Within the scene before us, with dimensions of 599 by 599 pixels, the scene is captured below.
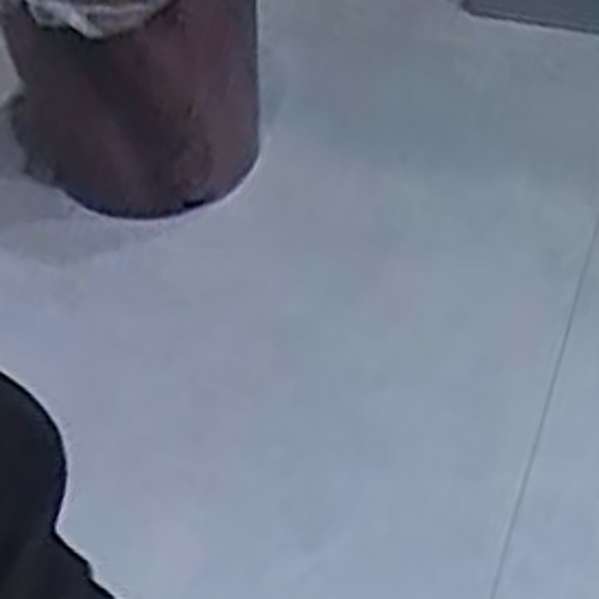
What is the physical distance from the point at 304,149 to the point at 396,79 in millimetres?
128

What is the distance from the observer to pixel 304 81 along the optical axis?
4.445 feet

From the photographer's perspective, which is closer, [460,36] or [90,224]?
[90,224]

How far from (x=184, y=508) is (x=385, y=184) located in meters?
0.417

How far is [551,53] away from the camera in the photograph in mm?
1346

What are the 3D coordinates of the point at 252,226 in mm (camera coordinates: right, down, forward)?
(-43, -69, 1218)

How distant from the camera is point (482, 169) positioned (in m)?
1.249

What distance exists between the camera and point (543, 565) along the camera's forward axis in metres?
0.924

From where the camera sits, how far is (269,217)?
1237 mm

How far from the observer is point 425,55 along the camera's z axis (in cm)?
138.3

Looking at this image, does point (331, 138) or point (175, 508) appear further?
point (331, 138)

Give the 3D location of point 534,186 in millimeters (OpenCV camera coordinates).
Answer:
(220, -106, 1199)

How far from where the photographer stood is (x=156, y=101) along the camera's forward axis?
1125 mm

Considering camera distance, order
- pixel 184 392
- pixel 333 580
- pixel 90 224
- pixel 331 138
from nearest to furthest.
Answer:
1. pixel 333 580
2. pixel 184 392
3. pixel 90 224
4. pixel 331 138

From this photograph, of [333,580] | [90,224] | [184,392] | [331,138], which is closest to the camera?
[333,580]

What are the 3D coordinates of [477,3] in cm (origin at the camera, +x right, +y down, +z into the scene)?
(19.5, -32.5, 140.3)

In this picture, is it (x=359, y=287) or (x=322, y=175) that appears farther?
(x=322, y=175)

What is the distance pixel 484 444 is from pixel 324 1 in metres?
0.674

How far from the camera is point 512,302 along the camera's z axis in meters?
1.116

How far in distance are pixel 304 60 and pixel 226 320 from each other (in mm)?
388

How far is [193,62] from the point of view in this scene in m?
1.091

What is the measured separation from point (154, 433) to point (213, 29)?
333 mm

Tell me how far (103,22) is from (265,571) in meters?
0.439
